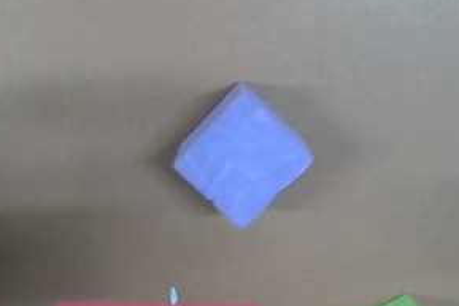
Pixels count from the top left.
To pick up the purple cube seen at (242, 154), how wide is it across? About 6.1 centimeters.
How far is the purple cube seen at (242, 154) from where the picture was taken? Approximately 35.5 centimeters.
